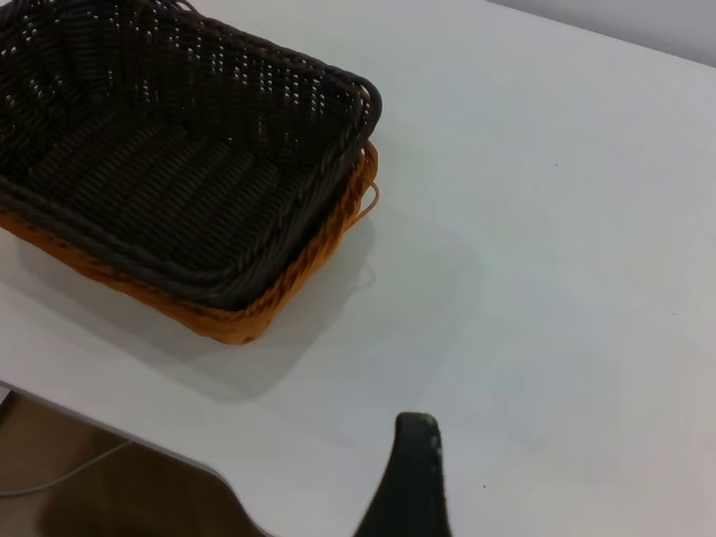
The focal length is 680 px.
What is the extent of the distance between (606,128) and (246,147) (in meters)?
0.313

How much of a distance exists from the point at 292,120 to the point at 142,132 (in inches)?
5.25

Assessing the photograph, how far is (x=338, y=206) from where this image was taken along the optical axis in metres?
0.439

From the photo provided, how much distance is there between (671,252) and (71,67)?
0.490 m

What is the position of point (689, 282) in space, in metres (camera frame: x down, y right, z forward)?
(0.006, 0.259, 0.526)

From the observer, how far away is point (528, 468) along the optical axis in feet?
1.453

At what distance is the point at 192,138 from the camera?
0.539m

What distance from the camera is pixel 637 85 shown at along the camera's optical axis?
0.626 metres

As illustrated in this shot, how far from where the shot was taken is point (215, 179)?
51.9 centimetres

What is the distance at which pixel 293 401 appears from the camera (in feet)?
1.499

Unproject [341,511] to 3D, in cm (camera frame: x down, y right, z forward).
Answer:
(14.5, -0.6, 41.9)

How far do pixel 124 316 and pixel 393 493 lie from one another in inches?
16.39

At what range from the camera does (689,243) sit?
1.785 ft

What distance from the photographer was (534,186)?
0.559 meters

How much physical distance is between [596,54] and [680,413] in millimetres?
349

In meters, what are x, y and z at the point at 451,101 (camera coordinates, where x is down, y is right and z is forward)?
(-0.153, 0.088, 0.603)

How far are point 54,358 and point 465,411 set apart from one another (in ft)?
0.916

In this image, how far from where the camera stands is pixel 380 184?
0.552m
